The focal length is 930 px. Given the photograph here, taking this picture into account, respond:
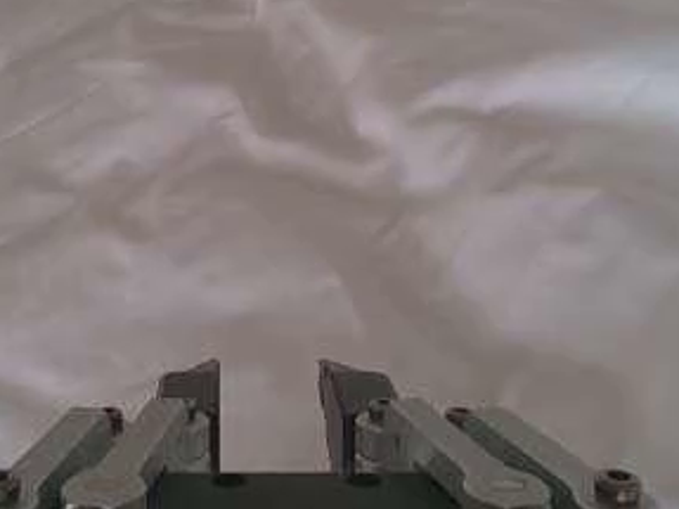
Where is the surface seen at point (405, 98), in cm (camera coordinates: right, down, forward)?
(3.1, -7.5, 44.6)

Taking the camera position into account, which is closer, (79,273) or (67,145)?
(79,273)

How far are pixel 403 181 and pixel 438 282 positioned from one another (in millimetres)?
74

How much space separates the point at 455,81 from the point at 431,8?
0.095 metres

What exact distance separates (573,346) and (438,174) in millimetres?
117

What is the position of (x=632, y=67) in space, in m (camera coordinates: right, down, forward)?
(0.115, -0.075, 0.378)

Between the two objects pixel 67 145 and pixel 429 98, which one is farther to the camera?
pixel 67 145

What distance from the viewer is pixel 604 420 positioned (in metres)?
0.283

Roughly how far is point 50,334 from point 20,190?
16.6cm

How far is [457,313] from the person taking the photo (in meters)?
0.345

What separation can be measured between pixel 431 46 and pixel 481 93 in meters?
0.065

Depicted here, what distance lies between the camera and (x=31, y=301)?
1.587 feet

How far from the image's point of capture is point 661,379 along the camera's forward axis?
0.929 ft

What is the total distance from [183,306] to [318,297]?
0.074m

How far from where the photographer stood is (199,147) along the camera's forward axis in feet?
1.737

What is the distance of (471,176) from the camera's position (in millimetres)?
386

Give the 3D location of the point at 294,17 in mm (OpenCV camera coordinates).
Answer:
(-30, -155, 597)

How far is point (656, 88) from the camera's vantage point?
36.8 cm

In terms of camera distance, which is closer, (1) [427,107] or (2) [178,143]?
(1) [427,107]

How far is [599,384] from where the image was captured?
29.3 cm

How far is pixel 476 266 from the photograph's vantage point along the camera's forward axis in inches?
14.02
